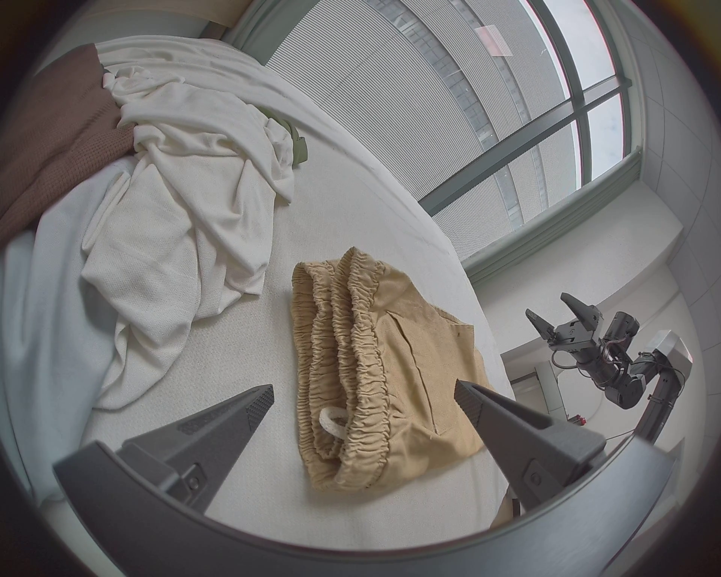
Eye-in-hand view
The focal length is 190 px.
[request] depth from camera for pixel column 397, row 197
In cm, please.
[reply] Around 66.4 centimetres
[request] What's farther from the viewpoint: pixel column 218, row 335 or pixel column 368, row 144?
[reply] Pixel column 368, row 144
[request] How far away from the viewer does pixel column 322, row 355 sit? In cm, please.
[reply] Around 11.9 centimetres
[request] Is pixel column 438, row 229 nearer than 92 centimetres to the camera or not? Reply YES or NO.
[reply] NO
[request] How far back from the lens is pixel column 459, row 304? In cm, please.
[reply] Around 57.6 centimetres
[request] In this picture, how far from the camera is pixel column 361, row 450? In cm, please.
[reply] Around 8.4 centimetres
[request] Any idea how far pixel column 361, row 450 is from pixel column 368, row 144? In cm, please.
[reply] Around 128.9 centimetres
